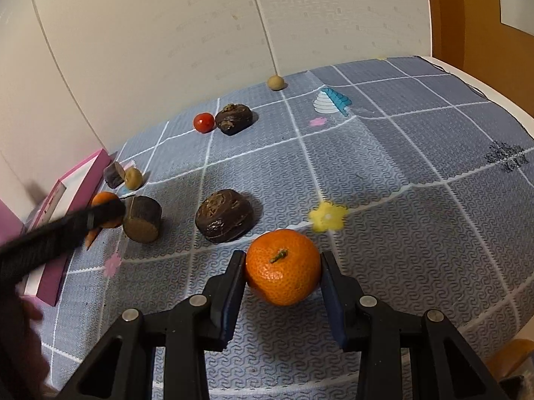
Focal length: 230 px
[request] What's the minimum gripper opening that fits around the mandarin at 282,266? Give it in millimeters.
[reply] 35 mm
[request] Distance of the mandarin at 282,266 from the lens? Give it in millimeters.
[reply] Roughly 98 mm.
